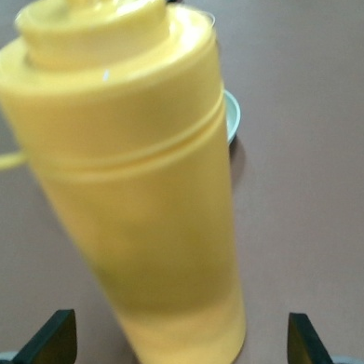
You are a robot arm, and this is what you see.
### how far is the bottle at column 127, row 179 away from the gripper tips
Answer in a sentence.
The separation between the fingertips and the bottle at column 127, row 179 measures 97 millimeters.

